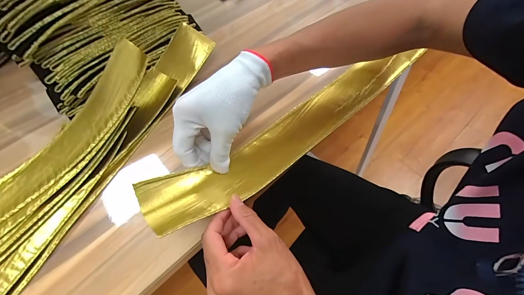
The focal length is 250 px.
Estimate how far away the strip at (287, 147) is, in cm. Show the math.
Edges: (140, 206), (424, 51)
Actual size ≈ 40.7 cm
Apparent size = √((424 - 140)² + (206 - 51)²) = 324 px
Depth = focal length · actual size / apparent size = 250 · 40.7 / 324 = 31.4 cm
